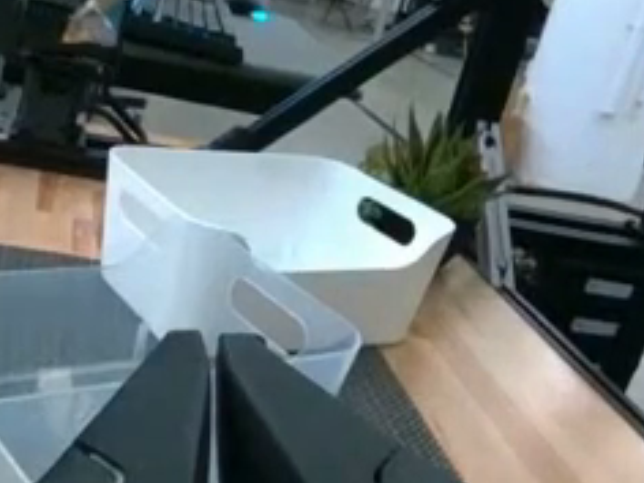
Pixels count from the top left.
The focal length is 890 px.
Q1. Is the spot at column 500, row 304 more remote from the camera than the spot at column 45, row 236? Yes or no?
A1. yes

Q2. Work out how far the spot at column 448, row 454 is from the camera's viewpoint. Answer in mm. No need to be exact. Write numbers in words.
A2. four hundred eighty-nine millimetres

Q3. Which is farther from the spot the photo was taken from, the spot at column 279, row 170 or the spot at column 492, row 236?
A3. the spot at column 492, row 236

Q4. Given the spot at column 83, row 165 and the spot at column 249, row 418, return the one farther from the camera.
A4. the spot at column 83, row 165

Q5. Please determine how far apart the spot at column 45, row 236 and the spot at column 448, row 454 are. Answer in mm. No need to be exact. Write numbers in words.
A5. two hundred ninety-six millimetres

